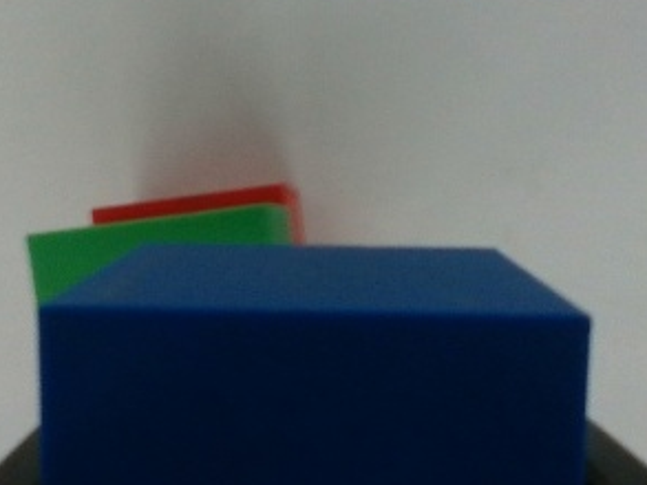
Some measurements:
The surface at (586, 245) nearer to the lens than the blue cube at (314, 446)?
no
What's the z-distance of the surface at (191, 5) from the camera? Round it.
0.29 m
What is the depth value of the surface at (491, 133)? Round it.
0.29 m
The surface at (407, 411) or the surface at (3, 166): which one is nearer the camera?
the surface at (407, 411)
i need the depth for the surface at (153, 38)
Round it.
0.29 m
